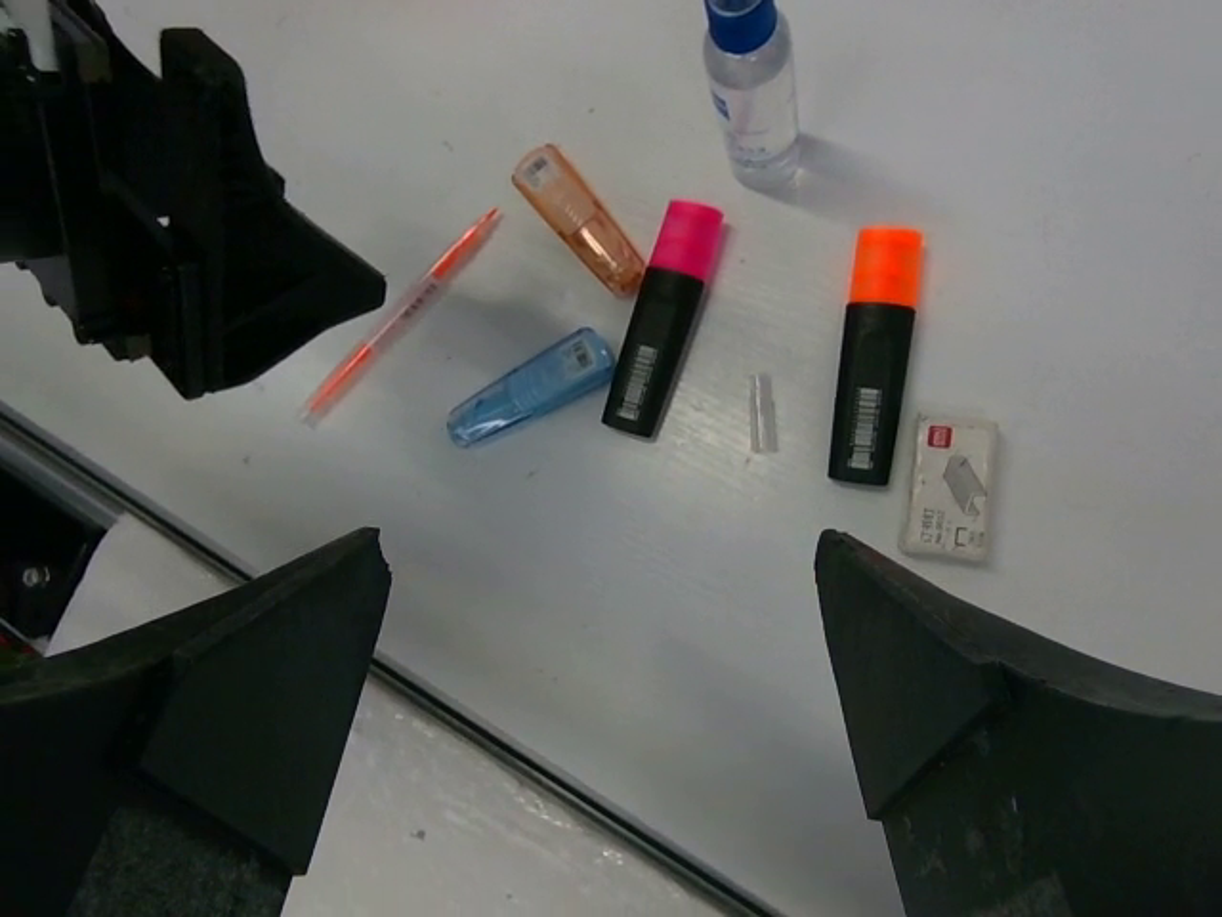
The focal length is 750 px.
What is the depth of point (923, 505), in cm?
28.5
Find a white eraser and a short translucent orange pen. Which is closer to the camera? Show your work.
White eraser: pixel (957, 449), depth ≈ 28.4 cm
Short translucent orange pen: pixel (430, 287), depth ≈ 37.4 cm
Depths: 28.4 < 37.4
Answer: white eraser
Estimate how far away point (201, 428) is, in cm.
40.1
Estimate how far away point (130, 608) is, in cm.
39.1
